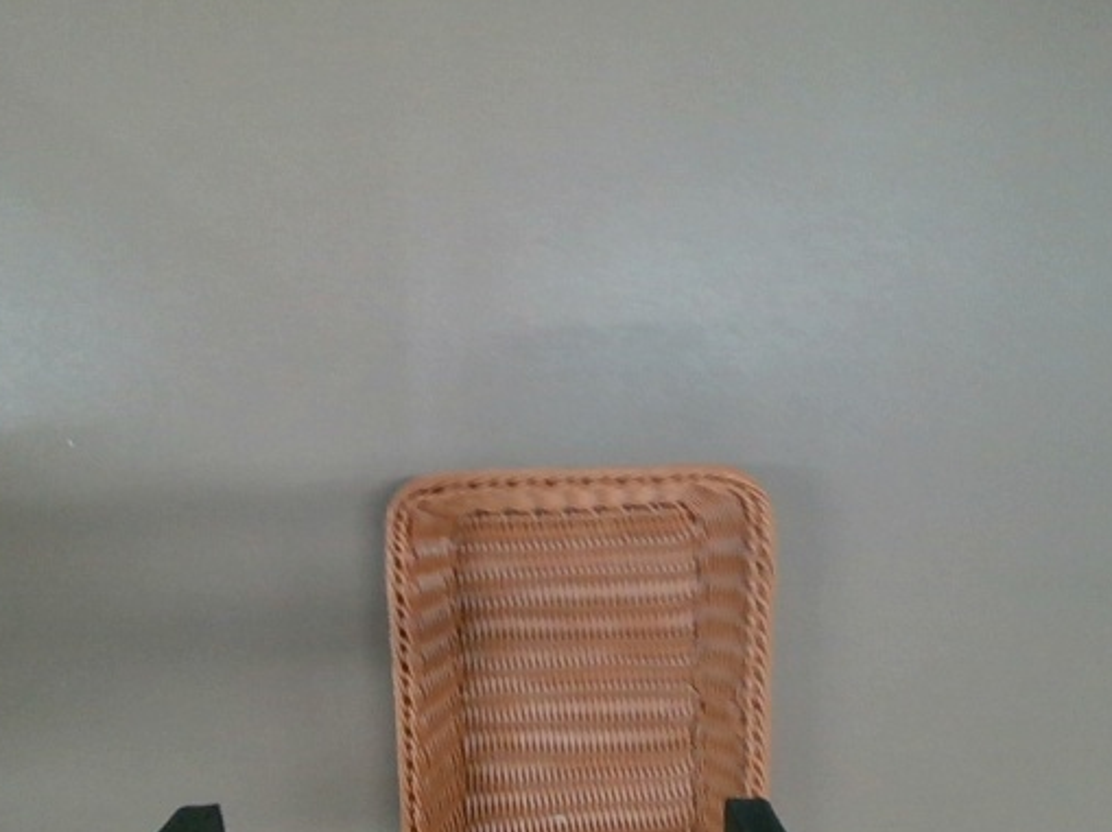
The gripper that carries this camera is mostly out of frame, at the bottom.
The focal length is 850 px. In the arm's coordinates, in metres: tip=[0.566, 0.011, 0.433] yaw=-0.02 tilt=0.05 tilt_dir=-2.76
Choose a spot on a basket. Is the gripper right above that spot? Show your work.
Basket: at (582, 612)
Going straight down, the gripper lands at: (538, 510)
Error right in the image ≈ 0.029 m
Error up in the image ≈ -0.074 m
Image right, in the arm's axes = (cos(yaw), sin(yaw)) = (cos(-0.02), sin(-0.02)) = (1.000, -0.020)
Image up, in the arm's axes = (-sin(yaw), cos(yaw)) = (0.020, 1.000)
Move = error right × image right + error up × image up = 0.029 × (1.000, -0.020) + (-0.074) × (0.020, 1.000) = (0.028, -0.075) m
Goal = tip + move = (0.566, 0.011) + (0.028, -0.075) = (0.594, -0.064) m
Length of the move = √(0.028² + (-0.075)²) = 0.080 m
Lined up (within 0.02 m)? 0.080 ≥ 0.02, so no
